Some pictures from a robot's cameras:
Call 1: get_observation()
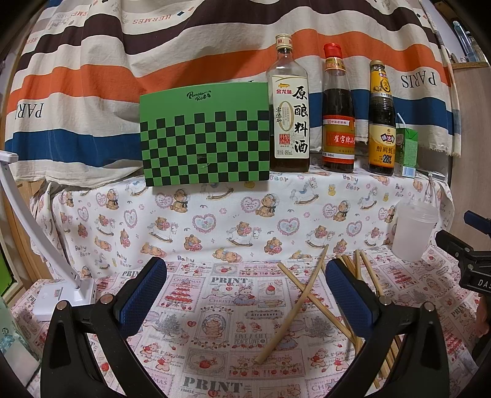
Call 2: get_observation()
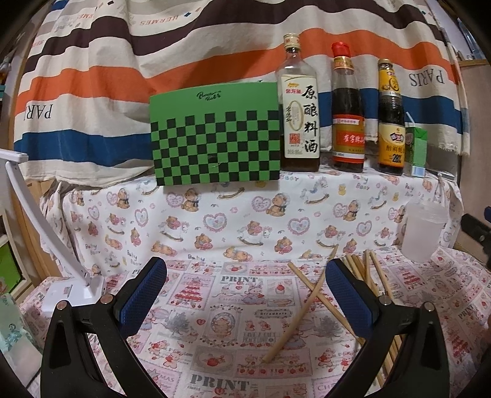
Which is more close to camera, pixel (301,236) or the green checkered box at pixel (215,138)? the green checkered box at pixel (215,138)
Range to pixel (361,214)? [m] around 0.289 m
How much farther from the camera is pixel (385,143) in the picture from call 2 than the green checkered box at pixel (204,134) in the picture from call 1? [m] 0.052 m
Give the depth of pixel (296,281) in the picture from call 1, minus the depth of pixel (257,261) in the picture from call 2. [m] -0.058 m
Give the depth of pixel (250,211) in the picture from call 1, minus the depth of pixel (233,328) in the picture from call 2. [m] 0.104 m
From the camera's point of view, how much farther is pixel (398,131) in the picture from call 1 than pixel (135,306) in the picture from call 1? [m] around 0.227 m
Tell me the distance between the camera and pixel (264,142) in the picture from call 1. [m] around 0.231 m
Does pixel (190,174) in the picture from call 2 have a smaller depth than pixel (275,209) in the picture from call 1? yes
